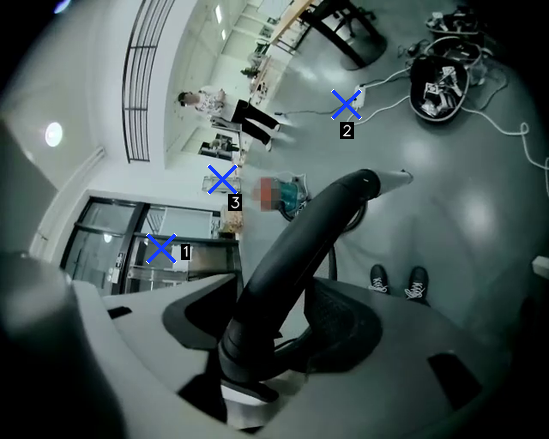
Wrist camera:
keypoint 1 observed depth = 234 cm
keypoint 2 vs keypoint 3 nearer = keypoint 2
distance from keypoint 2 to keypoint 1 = 385 cm
